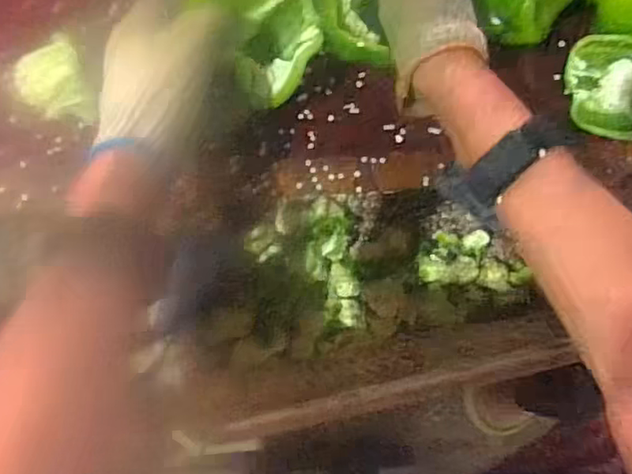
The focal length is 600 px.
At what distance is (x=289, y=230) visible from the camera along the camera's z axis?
29.41 inches

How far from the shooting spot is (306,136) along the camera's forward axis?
729 millimetres

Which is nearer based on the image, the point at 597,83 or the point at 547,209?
the point at 547,209

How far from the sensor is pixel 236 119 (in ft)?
2.37

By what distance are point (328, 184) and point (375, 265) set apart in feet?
0.40

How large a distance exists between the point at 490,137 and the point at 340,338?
0.44 meters

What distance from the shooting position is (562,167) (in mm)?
333

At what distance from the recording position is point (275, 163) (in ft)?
2.43

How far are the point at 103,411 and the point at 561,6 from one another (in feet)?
1.31

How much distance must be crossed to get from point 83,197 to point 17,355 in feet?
0.28

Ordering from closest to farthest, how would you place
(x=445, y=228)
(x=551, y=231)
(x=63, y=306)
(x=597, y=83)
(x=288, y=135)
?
(x=63, y=306) < (x=551, y=231) < (x=597, y=83) < (x=288, y=135) < (x=445, y=228)

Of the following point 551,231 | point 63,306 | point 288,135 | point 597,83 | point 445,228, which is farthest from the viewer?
point 445,228

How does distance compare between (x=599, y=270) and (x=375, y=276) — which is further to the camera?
(x=375, y=276)

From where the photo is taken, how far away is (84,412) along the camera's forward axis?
0.29 metres

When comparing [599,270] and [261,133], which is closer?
[599,270]

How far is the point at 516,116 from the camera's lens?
351 millimetres

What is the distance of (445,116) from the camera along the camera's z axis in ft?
1.23

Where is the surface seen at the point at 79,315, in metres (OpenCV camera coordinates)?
(-0.119, 0.039, 0.295)

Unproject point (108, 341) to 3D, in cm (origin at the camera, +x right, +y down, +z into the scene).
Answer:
(-10.5, 5.3, 30.0)

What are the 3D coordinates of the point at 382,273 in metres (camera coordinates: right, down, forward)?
(0.084, 0.047, 0.770)

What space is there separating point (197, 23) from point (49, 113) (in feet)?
0.43

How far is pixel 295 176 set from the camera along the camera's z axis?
74.6 centimetres

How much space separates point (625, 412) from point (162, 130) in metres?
0.28
